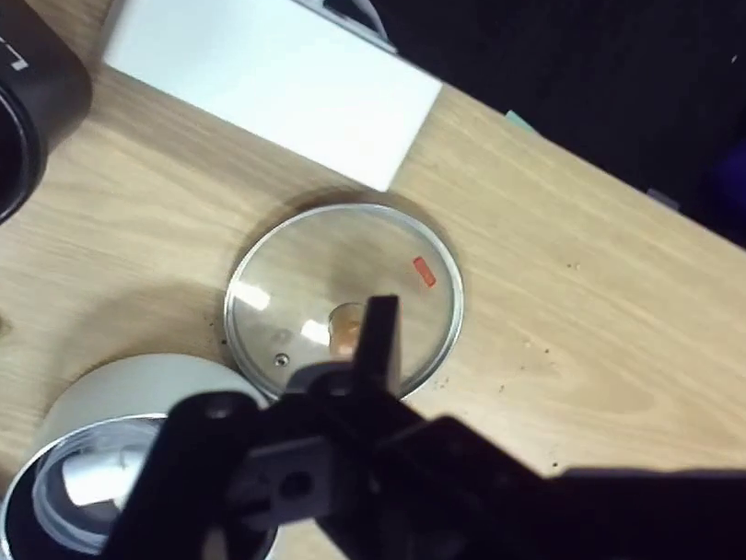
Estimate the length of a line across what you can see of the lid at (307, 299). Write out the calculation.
Real size ~ 17.0 cm
Edge pixels: (224, 301), (462, 298)
Size in pixels = sqrt((462 - 224)**2 + (301 - 298)**2) = 238 px
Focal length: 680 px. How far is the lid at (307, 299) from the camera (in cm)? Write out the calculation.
Distance = focal length * real size / size in pixels = 680 * 17.0 / 238 = 48.6 cm
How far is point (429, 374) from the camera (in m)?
0.53
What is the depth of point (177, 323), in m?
0.47
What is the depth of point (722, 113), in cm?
130.0
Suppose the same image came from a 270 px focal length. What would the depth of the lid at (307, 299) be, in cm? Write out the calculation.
Distance = focal length * real size / size in pixels = 270 * 17.0 / 238 = 19.3 cm
